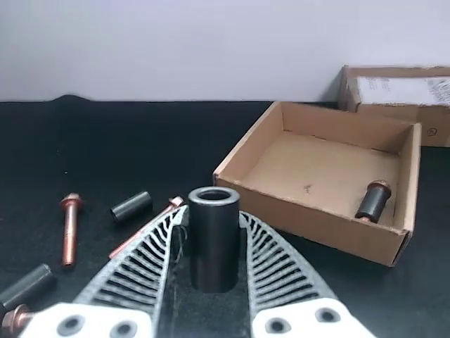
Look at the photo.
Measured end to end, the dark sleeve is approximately 40 millimetres.
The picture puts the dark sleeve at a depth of 118 millimetres.
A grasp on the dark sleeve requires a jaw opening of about 19 millimetres.
